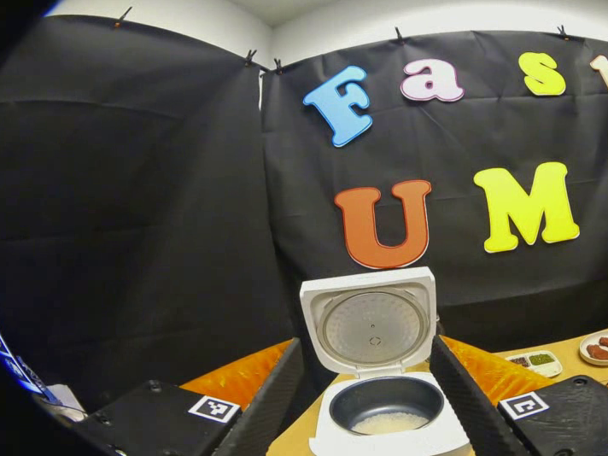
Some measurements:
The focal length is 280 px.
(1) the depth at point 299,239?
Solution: 92.3 centimeters
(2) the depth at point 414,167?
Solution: 76.7 centimeters
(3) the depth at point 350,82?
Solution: 87.1 centimeters
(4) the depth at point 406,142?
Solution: 78.2 centimeters
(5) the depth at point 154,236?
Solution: 66.5 centimeters
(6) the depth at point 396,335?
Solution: 43.3 centimeters
